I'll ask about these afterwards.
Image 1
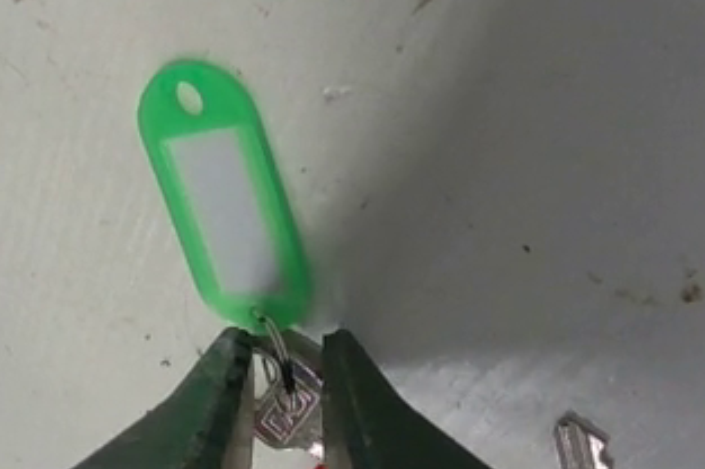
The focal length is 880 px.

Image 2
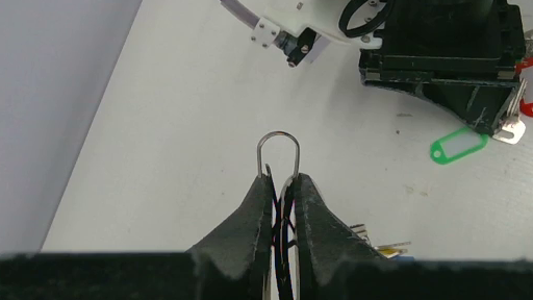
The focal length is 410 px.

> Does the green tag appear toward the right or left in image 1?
Left
